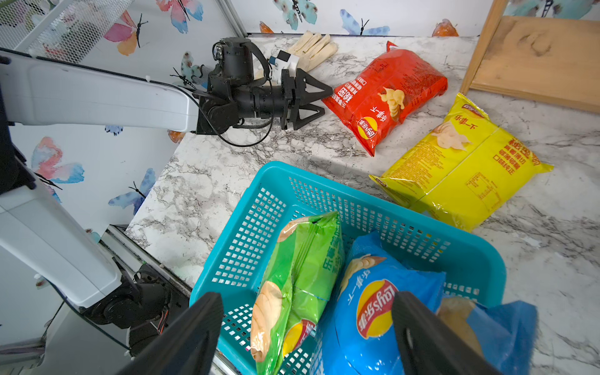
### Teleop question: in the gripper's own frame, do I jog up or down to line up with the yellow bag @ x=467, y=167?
down

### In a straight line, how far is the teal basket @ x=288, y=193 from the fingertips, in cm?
32.2

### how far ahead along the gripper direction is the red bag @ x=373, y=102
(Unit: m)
0.356

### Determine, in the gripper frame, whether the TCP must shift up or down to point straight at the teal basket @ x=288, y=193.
down

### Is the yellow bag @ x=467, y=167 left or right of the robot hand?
right

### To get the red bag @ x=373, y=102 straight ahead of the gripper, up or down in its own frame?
up

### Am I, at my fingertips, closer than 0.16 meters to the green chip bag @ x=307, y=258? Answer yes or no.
Yes.

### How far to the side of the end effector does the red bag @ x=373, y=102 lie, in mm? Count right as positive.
+132

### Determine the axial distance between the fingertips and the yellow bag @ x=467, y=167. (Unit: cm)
22.4

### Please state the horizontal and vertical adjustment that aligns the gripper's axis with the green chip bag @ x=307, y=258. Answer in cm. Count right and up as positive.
(+0.4, -6.2)

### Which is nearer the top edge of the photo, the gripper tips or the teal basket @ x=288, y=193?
The teal basket @ x=288, y=193.

